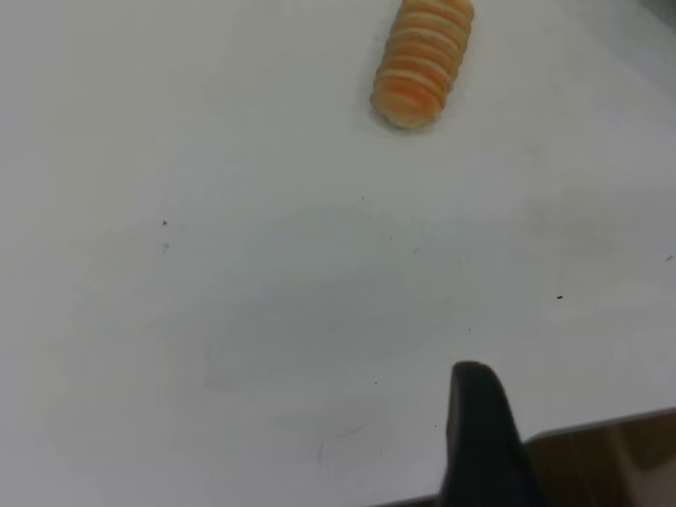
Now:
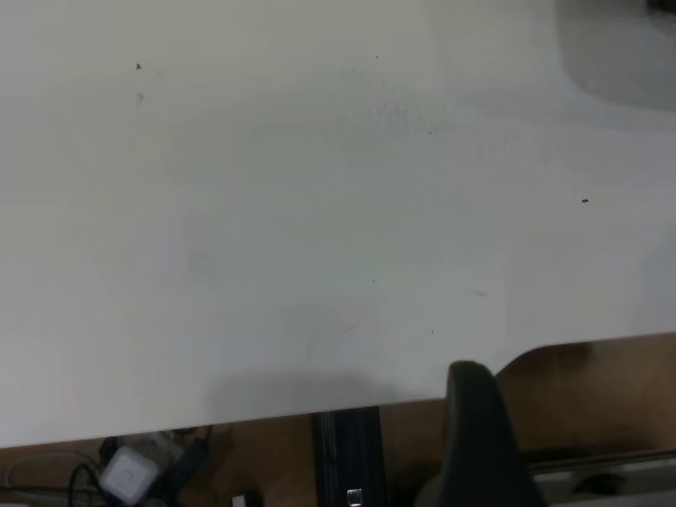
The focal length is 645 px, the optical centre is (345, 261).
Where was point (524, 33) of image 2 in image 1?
[484, 170]
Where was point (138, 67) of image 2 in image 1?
[164, 223]
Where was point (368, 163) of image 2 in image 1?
[362, 281]
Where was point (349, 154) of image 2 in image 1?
[345, 276]
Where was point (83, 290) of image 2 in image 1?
[111, 414]
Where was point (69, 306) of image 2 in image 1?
[97, 430]
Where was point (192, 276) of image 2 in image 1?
[210, 392]
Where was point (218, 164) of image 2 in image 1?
[231, 294]
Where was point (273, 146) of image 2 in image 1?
[278, 275]
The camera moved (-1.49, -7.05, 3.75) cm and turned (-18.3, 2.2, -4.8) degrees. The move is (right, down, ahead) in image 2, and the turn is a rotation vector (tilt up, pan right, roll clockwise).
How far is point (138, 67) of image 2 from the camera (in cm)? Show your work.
Same point in image 1: (164, 223)
Lens distortion: small
Corrected for the turn = (164, 223) rotated by (18.3, -2.2, 4.8) degrees = (135, -15)
Shift in y = -15 − 67 = -82 px
Pixels from centre = -15 − 261 = -276 px
Depth = (focal length × move down − pixels from centre × move ahead) ÷ shift = (645 × (-7.05) − (-276) × 3.75) ÷ (-82) = (-4547.25 − (-1035)) ÷ (-82) = -3512.25 ÷ (-82) = 42.8 cm
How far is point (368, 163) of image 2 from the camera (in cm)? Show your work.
Same point in image 1: (362, 281)
Lens distortion: small
Corrected for the turn = (362, 281) rotated by (18.3, -2.2, 4.8) degrees = (344, 70)
Shift in y = 70 − 163 = -93 px
Pixels from centre = 70 − 261 = -191 px
Depth = (focal length × move down − pixels from centre × move ahead) ÷ shift = (645 × (-7.05) − (-191) × 3.75) ÷ (-93) = (-4547.25 − (-716.25)) ÷ (-93) = -3831 ÷ (-93) = 41.2 cm
